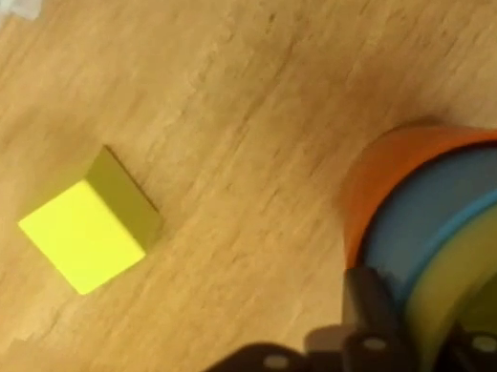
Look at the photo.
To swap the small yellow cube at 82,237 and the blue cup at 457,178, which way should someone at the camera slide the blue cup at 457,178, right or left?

left

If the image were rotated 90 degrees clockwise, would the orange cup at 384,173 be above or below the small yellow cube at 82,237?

below

